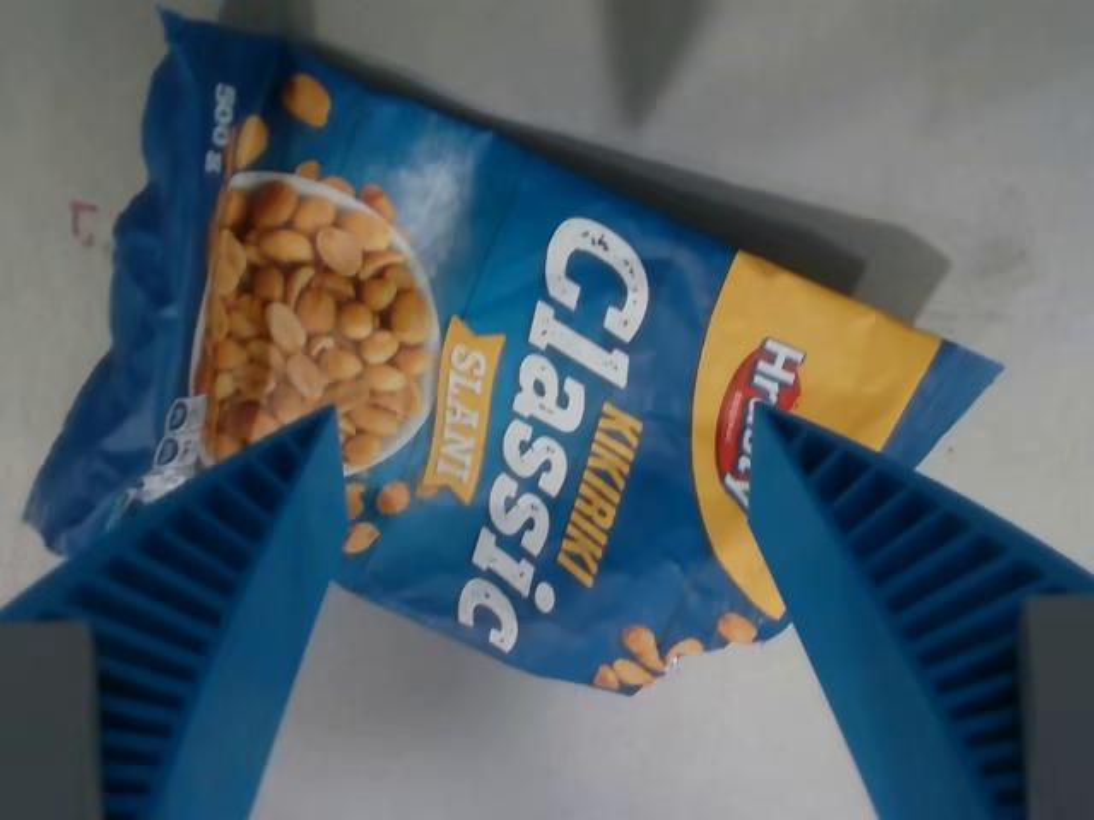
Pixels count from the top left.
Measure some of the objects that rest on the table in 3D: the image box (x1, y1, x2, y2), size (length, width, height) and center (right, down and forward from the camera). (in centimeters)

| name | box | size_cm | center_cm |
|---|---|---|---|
| blue peanut bag | [26, 14, 998, 694] | [20.7, 13.6, 4.3] | [-1.3, 0.5, 27.9] |

